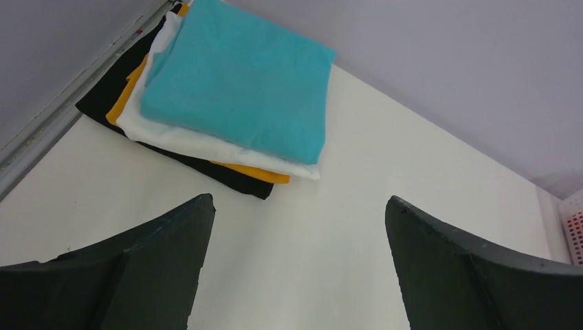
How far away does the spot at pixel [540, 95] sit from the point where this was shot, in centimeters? about 54 cm
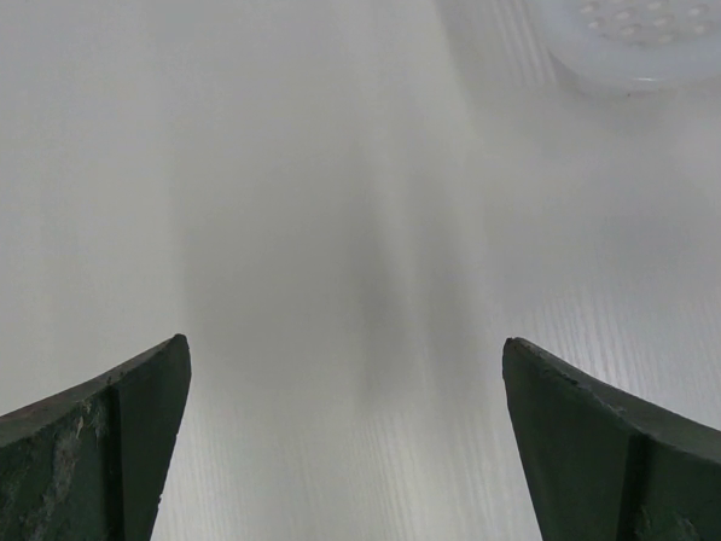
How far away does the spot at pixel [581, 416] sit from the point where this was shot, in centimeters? about 10 cm
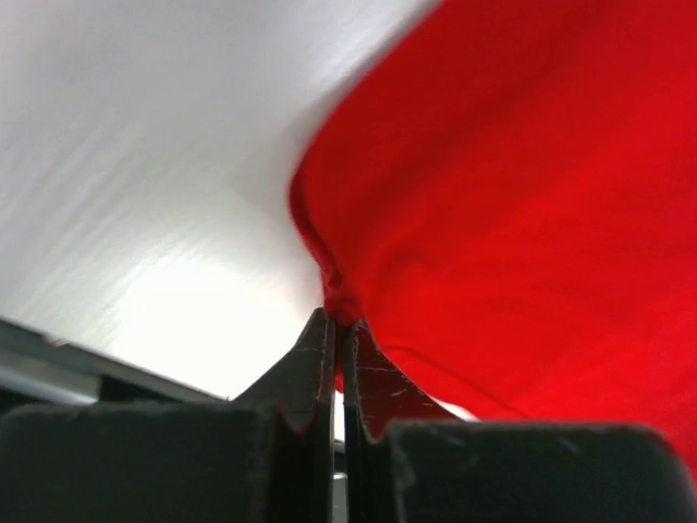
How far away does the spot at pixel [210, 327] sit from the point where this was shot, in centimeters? about 17 cm
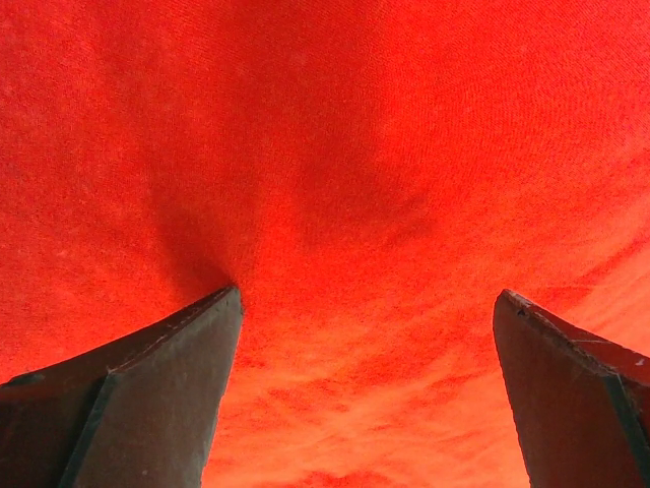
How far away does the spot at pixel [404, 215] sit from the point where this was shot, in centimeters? about 15 cm
